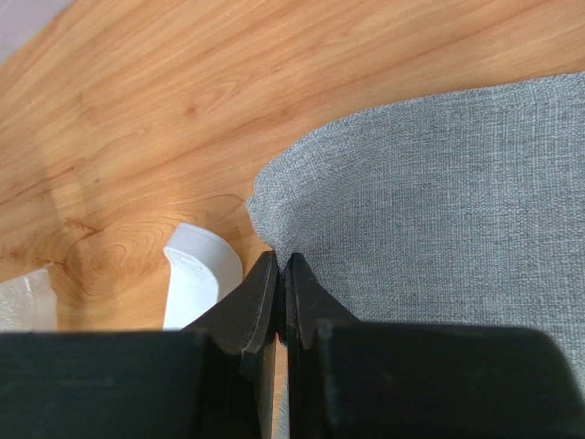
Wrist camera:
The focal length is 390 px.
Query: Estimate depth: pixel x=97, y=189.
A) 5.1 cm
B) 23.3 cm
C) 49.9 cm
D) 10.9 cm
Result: B)
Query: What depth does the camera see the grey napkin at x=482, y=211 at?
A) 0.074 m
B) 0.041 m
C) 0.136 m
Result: C)
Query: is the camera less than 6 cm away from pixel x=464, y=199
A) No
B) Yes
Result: A)
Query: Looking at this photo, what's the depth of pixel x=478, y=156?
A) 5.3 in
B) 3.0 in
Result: A)
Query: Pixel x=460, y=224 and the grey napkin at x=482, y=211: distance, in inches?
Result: 0.3 in
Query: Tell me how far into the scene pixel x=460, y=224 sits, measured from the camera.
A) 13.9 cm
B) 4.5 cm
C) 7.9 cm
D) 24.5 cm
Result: A)
